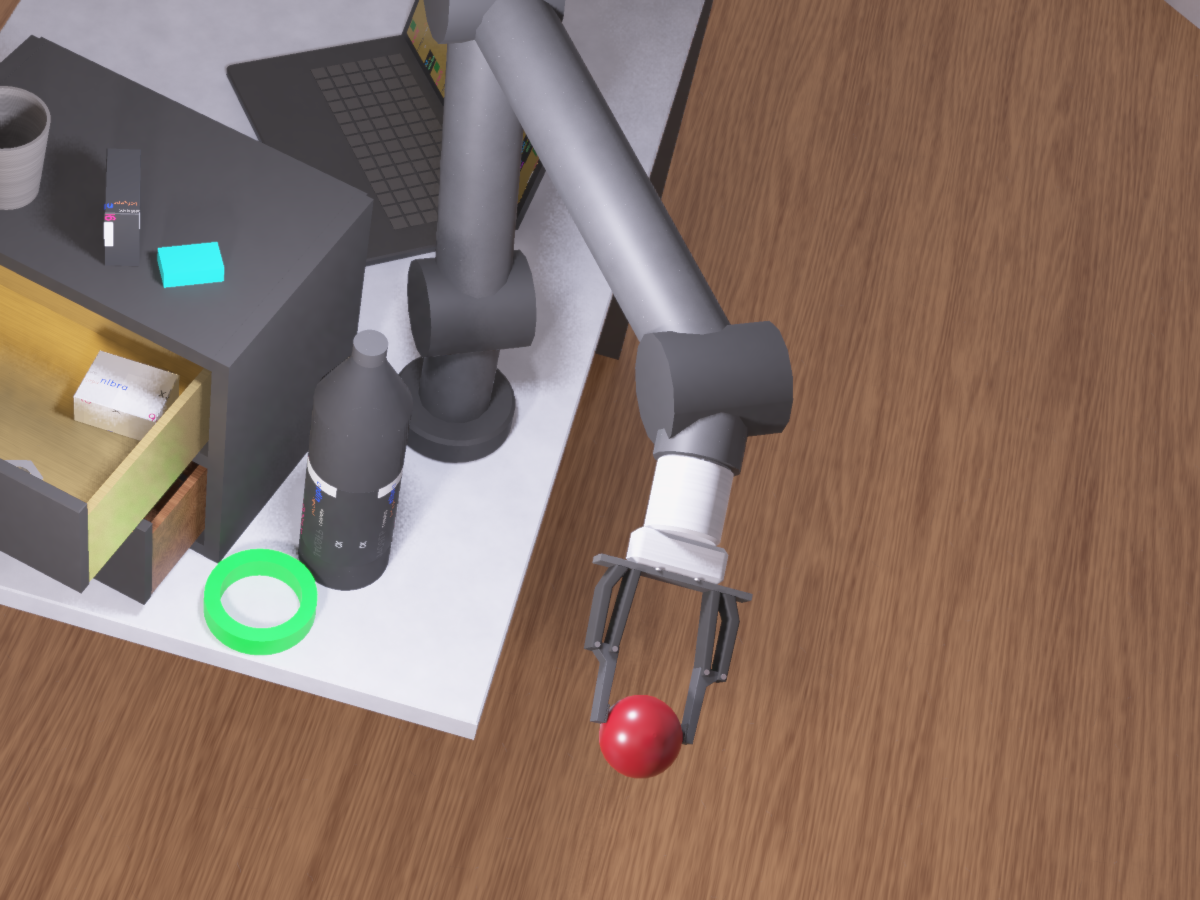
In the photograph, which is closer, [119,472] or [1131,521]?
[119,472]

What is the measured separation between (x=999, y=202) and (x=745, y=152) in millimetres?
435

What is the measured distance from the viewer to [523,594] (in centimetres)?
304.2

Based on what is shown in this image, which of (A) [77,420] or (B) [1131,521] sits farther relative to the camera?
(B) [1131,521]

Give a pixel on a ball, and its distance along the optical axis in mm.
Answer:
(640,736), 1733 mm

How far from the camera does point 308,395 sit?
2.127m

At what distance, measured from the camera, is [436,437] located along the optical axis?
2204 millimetres

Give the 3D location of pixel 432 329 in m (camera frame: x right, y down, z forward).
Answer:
(-0.158, -0.113, 2.080)

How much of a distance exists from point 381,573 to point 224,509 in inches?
6.71

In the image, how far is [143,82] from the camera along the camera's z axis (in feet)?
8.195

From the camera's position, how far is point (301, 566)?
2.093m

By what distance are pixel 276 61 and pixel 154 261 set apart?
0.654 meters

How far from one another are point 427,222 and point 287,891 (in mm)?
863

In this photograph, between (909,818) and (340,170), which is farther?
(909,818)

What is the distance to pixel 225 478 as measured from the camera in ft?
6.597

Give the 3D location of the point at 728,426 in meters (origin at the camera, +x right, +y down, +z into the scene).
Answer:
(0.104, -0.019, 1.792)

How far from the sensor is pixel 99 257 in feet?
6.363

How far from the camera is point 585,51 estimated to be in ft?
8.711
